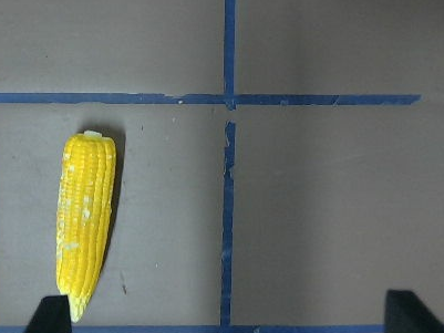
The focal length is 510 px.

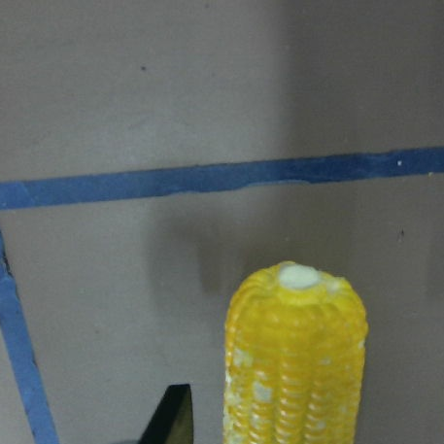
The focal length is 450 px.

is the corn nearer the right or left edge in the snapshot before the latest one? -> left
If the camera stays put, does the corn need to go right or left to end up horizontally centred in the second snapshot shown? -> left
